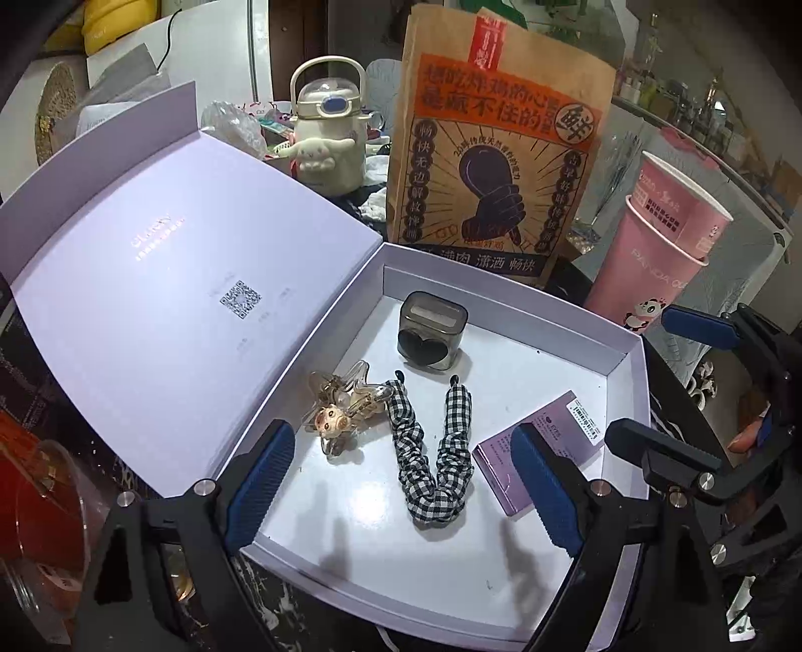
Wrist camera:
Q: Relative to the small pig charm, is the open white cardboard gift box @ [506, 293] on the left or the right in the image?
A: right
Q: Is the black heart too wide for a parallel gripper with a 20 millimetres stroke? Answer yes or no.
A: yes
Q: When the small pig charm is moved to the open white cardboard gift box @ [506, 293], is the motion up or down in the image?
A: up
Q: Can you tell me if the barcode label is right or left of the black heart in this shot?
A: right
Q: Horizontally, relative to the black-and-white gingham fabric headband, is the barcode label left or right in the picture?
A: right
